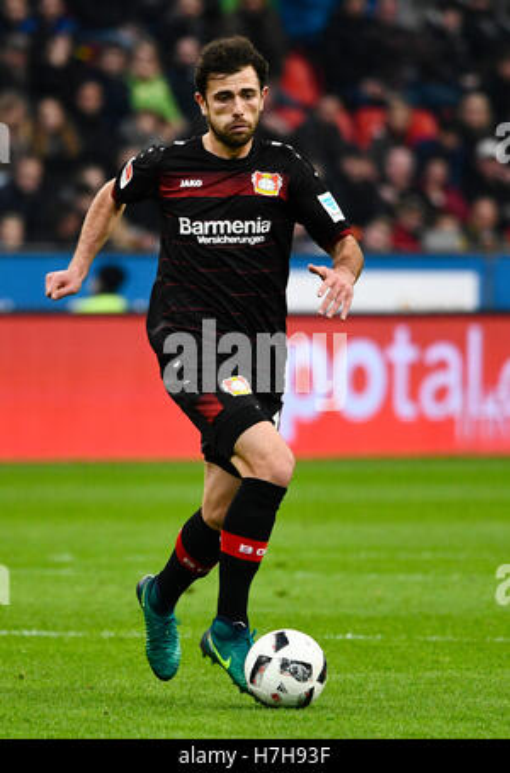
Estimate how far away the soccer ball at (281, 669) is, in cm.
607.0
